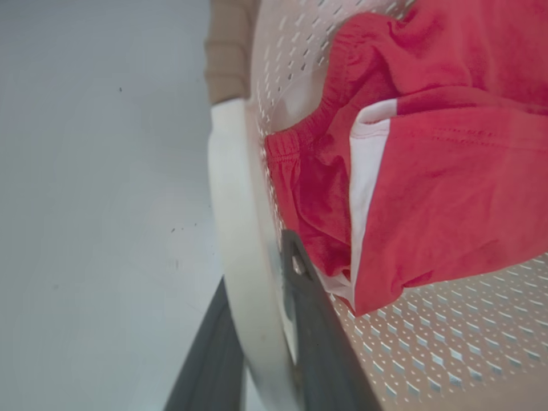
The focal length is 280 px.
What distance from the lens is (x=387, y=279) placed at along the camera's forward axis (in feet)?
0.531

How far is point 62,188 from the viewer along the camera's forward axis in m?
0.211

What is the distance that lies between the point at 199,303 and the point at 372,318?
5.33 inches

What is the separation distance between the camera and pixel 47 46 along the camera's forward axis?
0.190 metres

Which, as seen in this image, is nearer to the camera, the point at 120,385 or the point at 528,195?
the point at 528,195

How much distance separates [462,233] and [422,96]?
7.3cm

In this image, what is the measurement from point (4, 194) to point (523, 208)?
34.6 cm

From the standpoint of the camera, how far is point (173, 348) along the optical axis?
9.53 inches

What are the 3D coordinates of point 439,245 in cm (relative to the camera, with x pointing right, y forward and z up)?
(8.8, 14.8, -2.1)

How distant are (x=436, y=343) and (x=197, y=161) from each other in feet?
0.661

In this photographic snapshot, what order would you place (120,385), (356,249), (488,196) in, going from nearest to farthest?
(488,196), (356,249), (120,385)

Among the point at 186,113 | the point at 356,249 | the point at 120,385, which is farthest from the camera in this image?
the point at 120,385

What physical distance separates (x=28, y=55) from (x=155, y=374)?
27.3 cm

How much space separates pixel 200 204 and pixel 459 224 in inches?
6.69

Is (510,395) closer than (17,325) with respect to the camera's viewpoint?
Yes

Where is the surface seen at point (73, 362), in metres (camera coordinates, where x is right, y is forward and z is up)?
(-0.174, 0.240, -0.136)

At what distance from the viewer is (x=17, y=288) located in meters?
0.226

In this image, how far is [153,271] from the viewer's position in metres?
0.226

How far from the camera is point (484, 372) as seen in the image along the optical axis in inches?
6.09

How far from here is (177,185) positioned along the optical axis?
8.44 inches

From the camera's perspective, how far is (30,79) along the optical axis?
0.638ft

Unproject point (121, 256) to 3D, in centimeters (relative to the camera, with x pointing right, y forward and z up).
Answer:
(-12.0, 22.2, -4.1)

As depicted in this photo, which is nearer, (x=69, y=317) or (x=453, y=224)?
(x=453, y=224)
